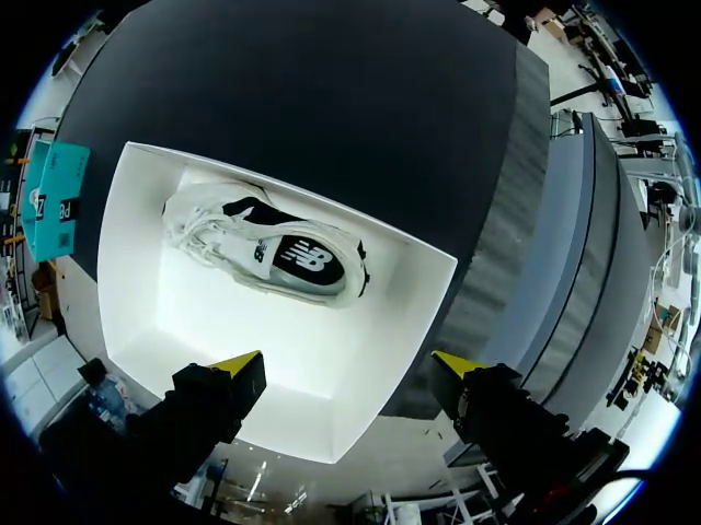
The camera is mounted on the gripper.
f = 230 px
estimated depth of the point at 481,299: 14 inches.
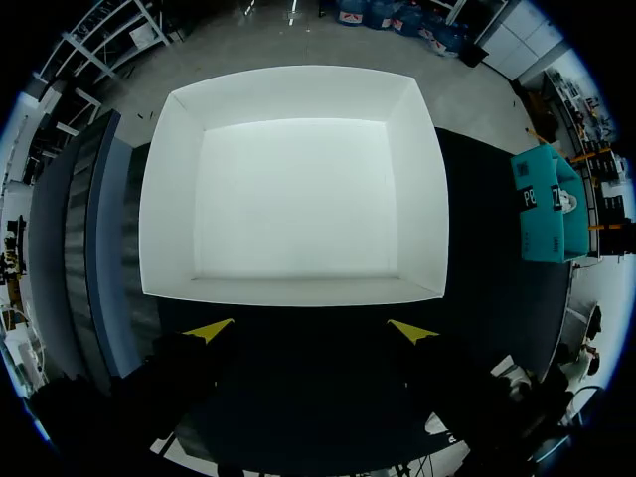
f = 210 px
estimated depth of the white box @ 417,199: 11 inches.
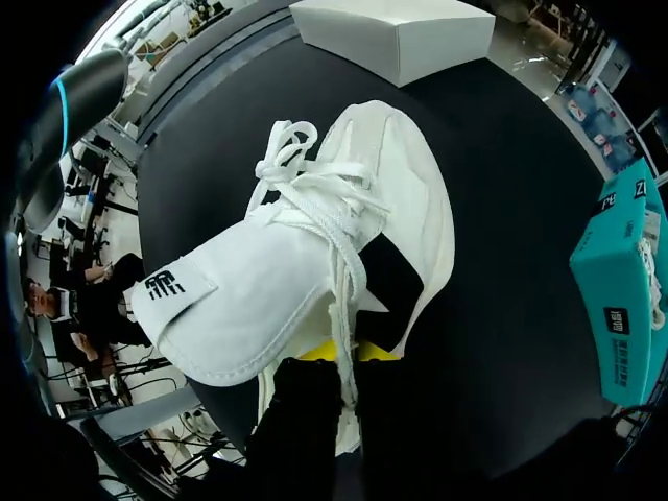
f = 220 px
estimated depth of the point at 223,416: 11 inches.
